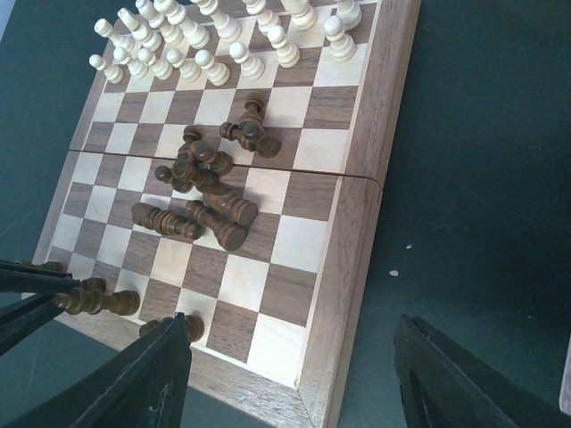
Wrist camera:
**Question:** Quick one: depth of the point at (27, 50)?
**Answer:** 468 mm

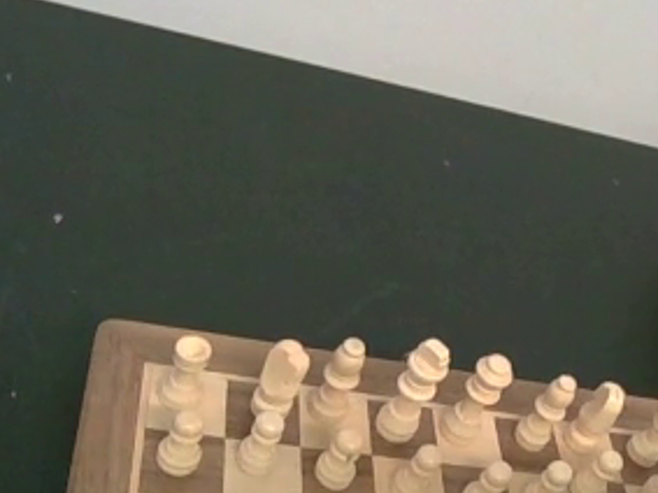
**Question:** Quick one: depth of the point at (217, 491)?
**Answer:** 344 mm

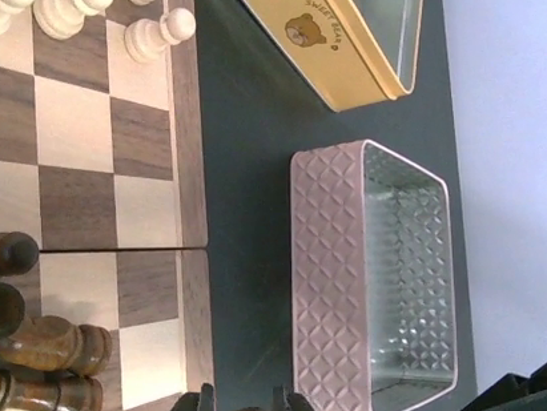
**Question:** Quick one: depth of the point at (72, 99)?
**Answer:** 179 mm

